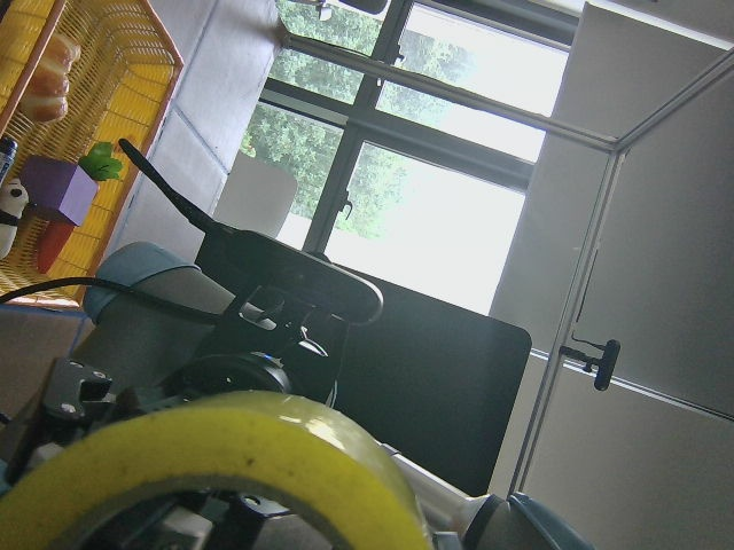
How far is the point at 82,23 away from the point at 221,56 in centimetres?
46.5

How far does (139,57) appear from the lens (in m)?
0.766

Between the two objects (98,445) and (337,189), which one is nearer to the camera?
(98,445)

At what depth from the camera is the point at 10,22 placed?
530 mm

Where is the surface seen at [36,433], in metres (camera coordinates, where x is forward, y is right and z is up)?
(0.224, -0.140, -0.066)

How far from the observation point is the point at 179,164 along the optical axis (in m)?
1.060

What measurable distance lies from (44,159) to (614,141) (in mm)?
1281

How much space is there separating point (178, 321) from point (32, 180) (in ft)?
1.233

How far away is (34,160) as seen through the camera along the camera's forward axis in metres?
0.634

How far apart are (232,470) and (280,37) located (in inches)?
55.79

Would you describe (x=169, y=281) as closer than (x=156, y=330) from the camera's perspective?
No

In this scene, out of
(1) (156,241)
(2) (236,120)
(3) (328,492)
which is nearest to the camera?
(3) (328,492)

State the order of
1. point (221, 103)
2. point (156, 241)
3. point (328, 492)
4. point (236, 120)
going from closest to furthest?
point (328, 492), point (156, 241), point (221, 103), point (236, 120)

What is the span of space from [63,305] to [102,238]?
0.111 m

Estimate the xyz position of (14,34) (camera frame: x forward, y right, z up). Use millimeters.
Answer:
(526, -351, 242)

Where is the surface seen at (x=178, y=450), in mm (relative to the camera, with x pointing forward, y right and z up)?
(138, -49, -45)

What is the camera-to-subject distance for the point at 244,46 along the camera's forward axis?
1.178m

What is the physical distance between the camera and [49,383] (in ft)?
0.803

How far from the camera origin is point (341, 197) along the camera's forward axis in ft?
9.150

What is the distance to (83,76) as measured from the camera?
68.1 centimetres

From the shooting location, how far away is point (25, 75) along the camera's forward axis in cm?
50.5

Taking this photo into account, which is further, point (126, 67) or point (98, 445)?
point (126, 67)

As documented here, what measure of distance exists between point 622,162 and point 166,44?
1.138 metres
